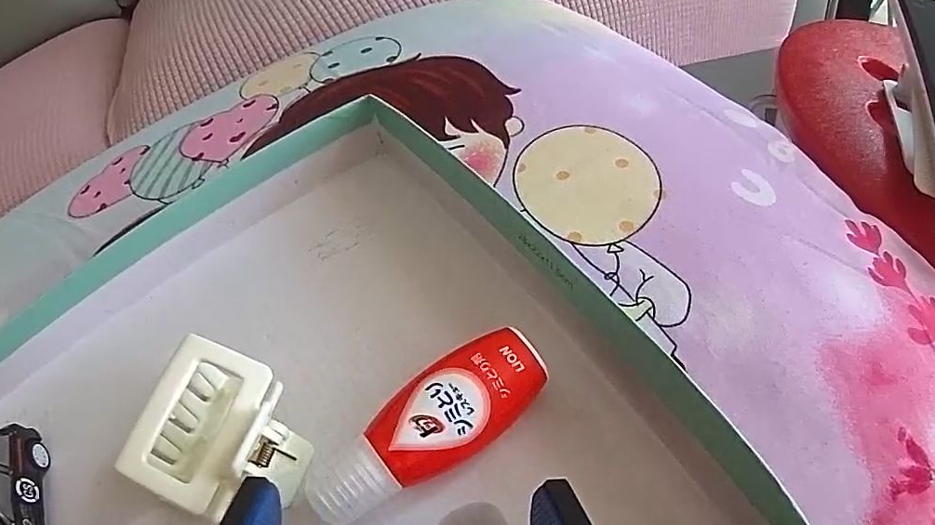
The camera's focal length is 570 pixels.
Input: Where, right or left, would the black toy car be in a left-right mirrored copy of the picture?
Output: right
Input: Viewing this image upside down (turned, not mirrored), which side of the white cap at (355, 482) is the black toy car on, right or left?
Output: right
